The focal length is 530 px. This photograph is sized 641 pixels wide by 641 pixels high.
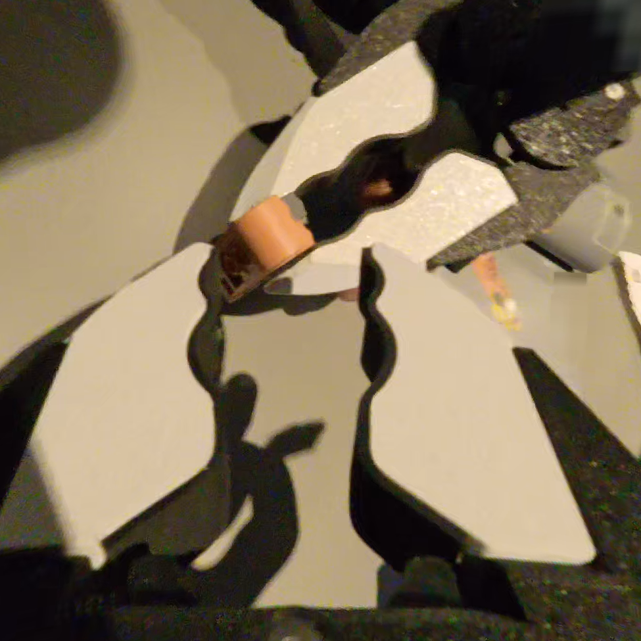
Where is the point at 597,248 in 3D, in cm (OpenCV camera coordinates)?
(17.9, -4.8, 35.4)

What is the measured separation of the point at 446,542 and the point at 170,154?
0.718 feet

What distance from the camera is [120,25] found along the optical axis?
0.247 m

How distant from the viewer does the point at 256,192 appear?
178 mm

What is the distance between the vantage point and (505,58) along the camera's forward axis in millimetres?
183

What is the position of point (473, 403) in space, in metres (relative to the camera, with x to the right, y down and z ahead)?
(0.024, 0.013, 0.085)

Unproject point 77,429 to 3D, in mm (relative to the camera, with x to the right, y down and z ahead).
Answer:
(-35, 15, 76)

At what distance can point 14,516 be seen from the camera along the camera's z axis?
2.54 inches

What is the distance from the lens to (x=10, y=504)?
0.216ft

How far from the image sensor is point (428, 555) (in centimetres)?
7.1

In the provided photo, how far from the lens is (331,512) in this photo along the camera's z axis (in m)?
0.227

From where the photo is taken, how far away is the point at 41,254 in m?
0.194

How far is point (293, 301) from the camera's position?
0.250 meters
